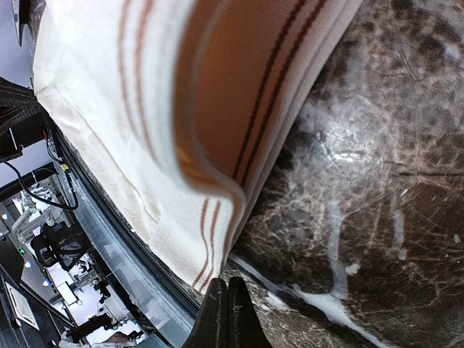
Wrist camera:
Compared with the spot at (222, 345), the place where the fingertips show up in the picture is higher.
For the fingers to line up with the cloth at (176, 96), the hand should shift 1.4 cm to the left.
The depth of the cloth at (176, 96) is 6.5 cm.
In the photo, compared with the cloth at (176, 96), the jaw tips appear lower.
